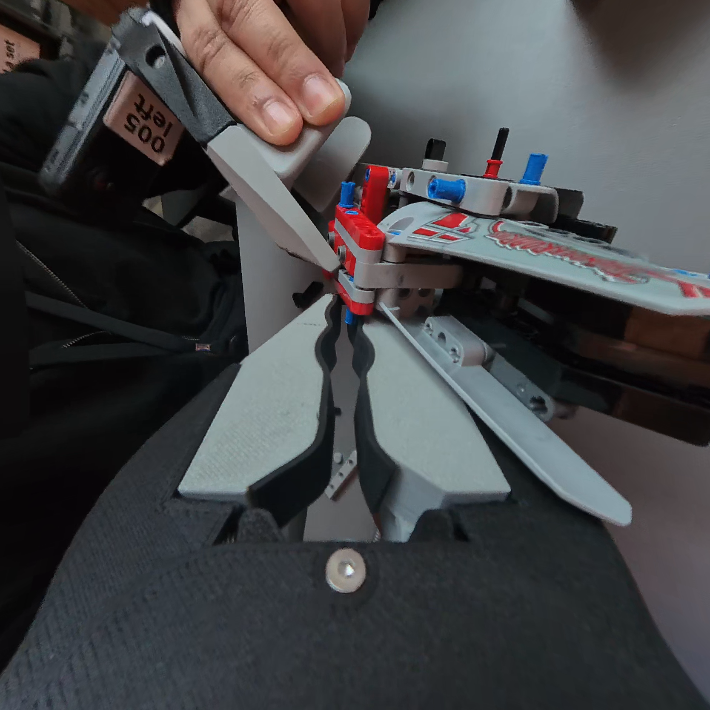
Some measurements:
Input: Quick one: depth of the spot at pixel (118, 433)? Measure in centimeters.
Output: Close to 32.7 centimeters.
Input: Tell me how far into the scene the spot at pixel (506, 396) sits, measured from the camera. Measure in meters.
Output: About 0.084 meters.
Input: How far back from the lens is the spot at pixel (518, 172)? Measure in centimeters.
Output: 18.2 centimeters from the camera.
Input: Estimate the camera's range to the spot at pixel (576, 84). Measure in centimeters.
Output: Its depth is about 16.4 centimeters.
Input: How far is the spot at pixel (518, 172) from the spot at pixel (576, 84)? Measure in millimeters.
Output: About 44 millimeters, straight-line.
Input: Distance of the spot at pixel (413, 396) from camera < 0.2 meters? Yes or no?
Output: Yes
